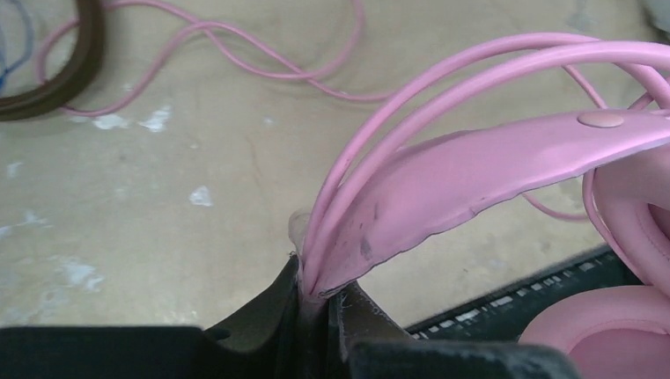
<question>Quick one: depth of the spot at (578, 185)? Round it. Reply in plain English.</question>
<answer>The distance between the lens and the spot at (578, 185) is 0.41m.</answer>
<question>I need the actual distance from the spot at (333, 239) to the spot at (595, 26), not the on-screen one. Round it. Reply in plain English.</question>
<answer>The spot at (595, 26) lies at a distance from the spot at (333, 239) of about 0.45m.</answer>
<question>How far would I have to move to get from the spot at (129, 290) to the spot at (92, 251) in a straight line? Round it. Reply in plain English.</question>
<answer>The real-world distance between the spot at (129, 290) and the spot at (92, 251) is approximately 0.04m.</answer>
